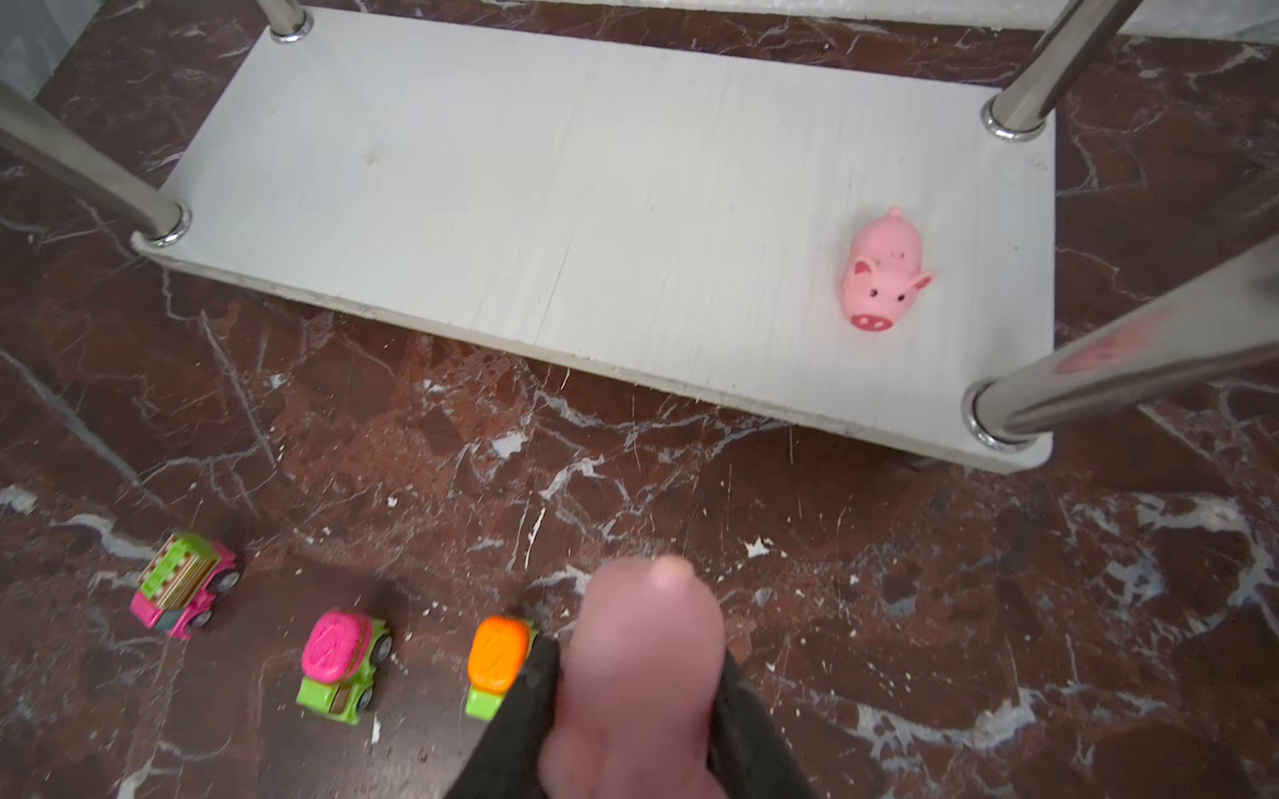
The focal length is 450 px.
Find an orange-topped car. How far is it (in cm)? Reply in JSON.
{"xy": [503, 636], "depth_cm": 21.6}
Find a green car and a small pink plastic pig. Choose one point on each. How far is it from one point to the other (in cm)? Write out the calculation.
Green car: at (348, 647), depth ≈ 22.5 cm
Small pink plastic pig: at (886, 278), depth ≈ 19.4 cm
Gap in the image plane ≈ 29.9 cm
Depth gap = 22.5 - 19.4 = 3.1 cm
Distance = sqrt(gap in the image plane^2 + depth gap^2) = sqrt(29.9^2 + 3.1^2) = 30.1 cm
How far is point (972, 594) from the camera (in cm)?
23.5
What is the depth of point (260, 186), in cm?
27.6
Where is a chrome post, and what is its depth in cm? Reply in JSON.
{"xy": [1014, 114], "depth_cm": 23.2}
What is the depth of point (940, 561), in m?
0.241
